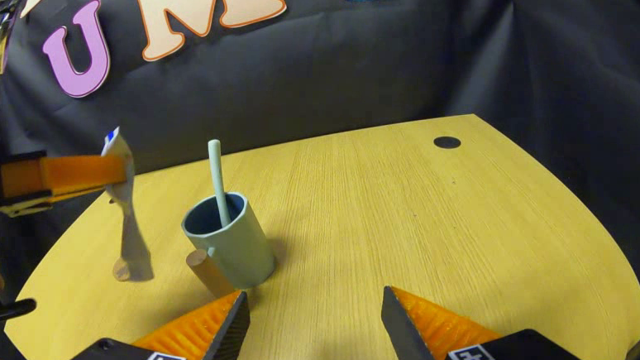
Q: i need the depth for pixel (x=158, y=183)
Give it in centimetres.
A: I'd estimate 61.2 centimetres.
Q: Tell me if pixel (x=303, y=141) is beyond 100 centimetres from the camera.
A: No
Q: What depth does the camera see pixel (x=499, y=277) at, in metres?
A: Its depth is about 0.213 metres.
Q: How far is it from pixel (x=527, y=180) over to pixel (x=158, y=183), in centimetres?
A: Best guess: 81.4 centimetres.
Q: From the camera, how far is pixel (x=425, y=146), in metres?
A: The camera is 0.492 metres from pixel (x=425, y=146).
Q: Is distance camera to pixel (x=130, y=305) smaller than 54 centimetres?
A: Yes
